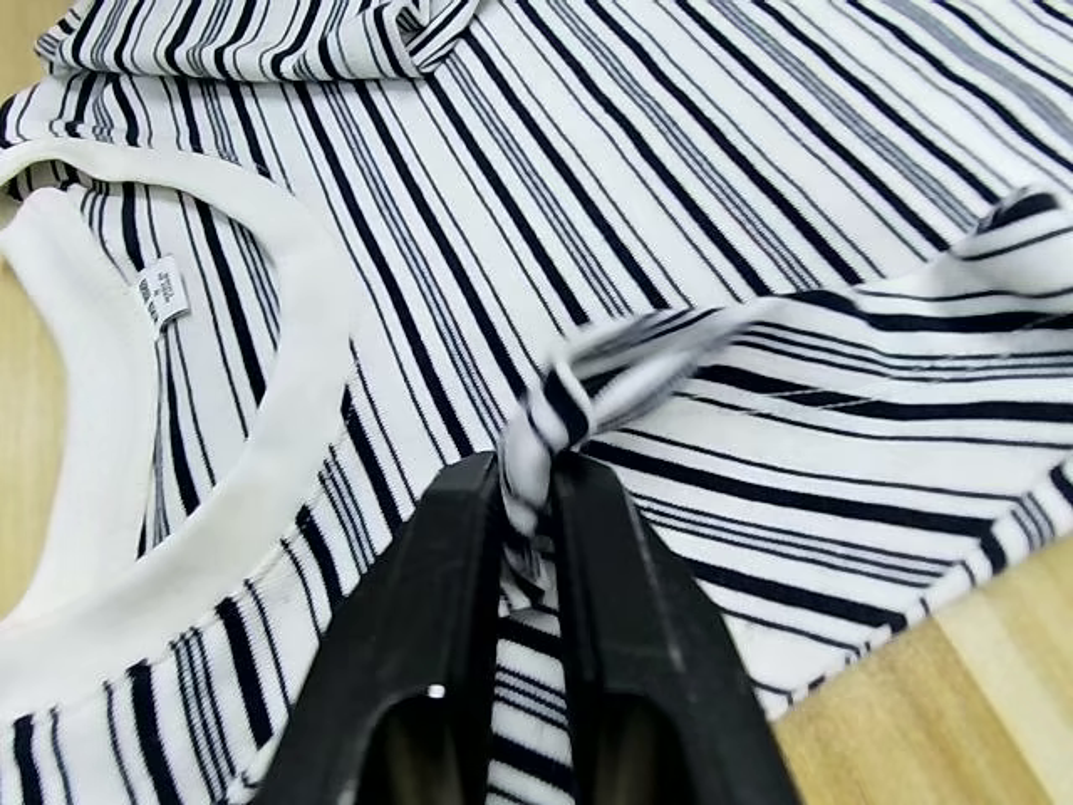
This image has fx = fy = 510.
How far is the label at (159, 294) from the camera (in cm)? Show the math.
Real size: about 1.2 cm
Opposite edges: (145, 302), (182, 283)
Apparent size = sqrt((182 - 145)^2 + (302 - 283)^2) = 42 px
Distance from the camera = focal length * real size / apparent size = 510 * 1.2 / 42 = 14.6 cm
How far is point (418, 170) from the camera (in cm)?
14.1
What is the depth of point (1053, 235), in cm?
8.5
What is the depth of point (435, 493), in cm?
7.7
